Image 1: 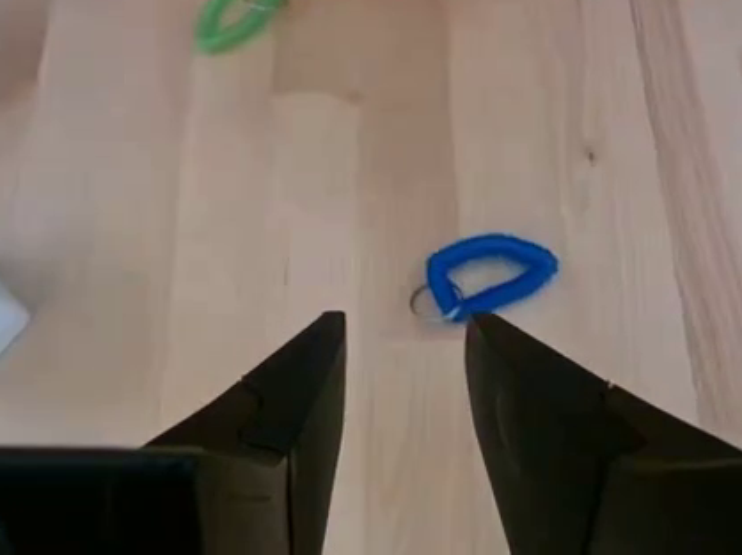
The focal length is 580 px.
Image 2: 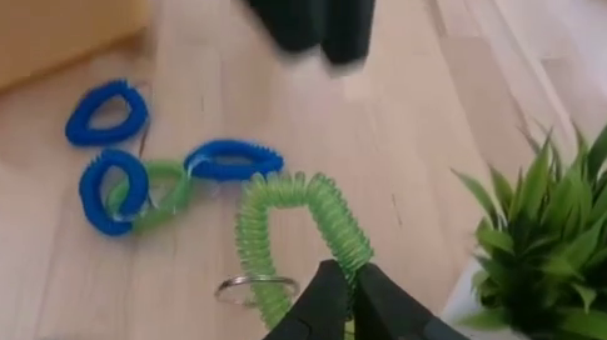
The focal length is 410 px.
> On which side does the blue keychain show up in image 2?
Left
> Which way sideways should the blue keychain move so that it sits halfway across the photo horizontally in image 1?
Left
